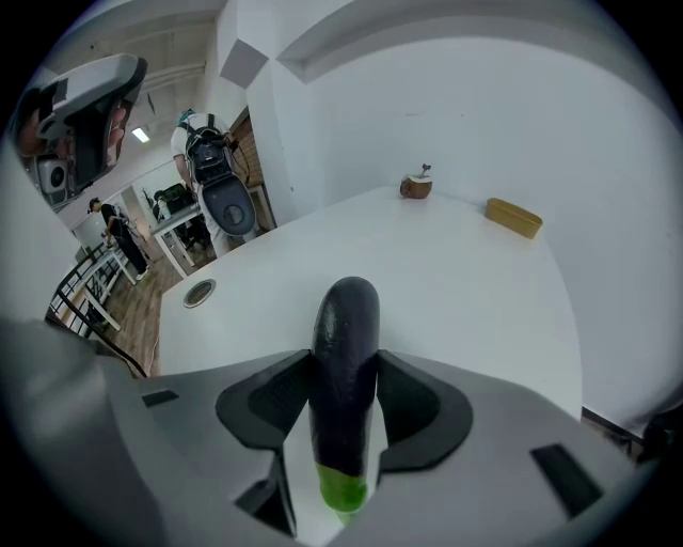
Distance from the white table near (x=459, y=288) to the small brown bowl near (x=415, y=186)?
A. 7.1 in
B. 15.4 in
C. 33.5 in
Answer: B
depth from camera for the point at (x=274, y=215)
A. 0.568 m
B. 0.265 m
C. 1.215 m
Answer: C
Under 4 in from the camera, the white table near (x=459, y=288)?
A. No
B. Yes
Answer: A
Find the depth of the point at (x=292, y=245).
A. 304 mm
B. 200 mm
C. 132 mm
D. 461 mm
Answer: A
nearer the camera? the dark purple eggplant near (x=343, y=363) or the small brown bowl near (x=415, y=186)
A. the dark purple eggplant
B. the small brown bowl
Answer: A
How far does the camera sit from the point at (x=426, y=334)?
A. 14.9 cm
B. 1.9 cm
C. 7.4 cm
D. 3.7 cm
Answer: A
